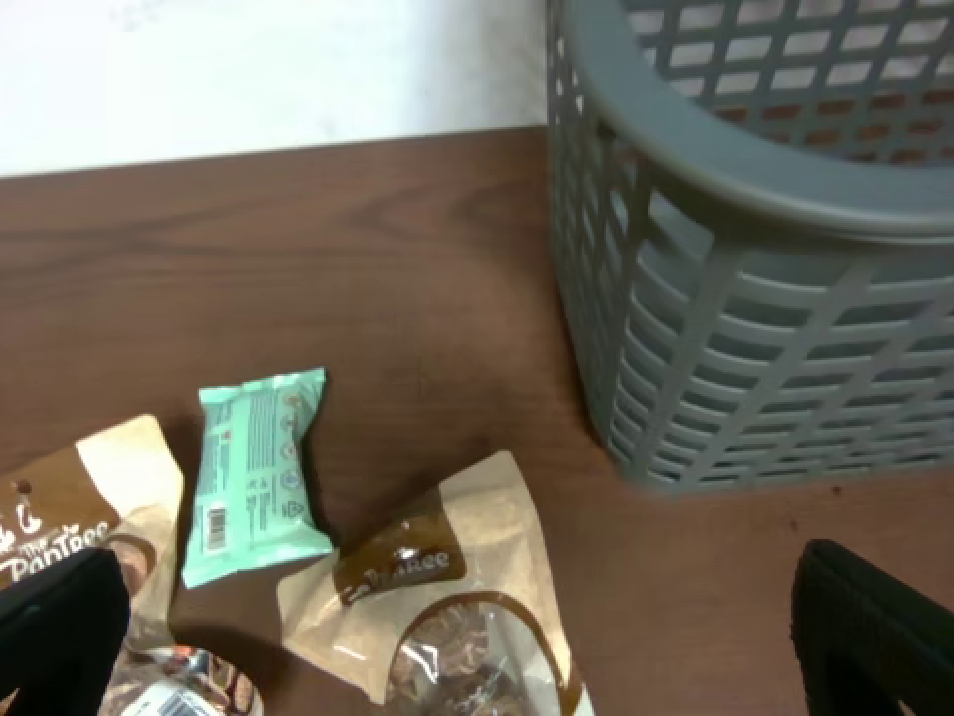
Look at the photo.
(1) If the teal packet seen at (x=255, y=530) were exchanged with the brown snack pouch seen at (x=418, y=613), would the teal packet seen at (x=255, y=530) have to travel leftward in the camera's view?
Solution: no
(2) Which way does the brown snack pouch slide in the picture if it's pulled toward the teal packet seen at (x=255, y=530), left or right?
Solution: left
